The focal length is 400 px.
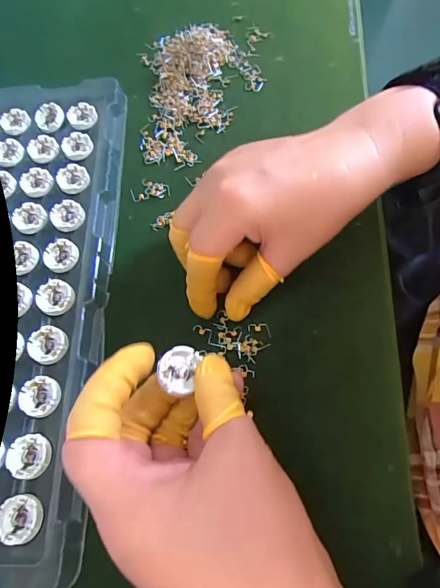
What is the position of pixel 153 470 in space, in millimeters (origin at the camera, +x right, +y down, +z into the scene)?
(-25, 66, 150)

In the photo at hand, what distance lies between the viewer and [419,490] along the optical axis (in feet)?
0.93

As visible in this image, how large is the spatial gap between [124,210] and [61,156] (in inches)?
2.77

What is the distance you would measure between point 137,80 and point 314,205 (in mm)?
238

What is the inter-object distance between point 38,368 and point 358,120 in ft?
0.76

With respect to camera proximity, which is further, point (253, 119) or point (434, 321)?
point (253, 119)

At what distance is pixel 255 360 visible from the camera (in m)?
0.24

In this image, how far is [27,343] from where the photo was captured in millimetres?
249

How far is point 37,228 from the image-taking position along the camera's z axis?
28.5 centimetres

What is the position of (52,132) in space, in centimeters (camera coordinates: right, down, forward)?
(-13.4, -12.8, 32.2)

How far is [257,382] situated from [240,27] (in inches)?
12.65

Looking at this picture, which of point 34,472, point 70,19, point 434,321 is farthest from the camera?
point 70,19

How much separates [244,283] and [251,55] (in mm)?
230

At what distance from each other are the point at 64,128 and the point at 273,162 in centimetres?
20.7

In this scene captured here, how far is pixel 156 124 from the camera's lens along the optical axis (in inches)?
12.80

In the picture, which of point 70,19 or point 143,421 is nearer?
point 143,421

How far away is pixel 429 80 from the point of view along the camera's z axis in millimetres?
202

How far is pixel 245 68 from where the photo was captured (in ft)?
1.13

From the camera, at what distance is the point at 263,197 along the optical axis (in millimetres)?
192

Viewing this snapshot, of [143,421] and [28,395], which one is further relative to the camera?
[28,395]

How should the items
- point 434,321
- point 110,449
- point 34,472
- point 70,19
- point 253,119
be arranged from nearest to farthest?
point 110,449 → point 34,472 → point 434,321 → point 253,119 → point 70,19

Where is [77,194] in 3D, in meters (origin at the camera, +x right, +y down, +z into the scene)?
(-0.105, -0.073, 0.296)

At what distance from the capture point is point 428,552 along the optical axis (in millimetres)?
275
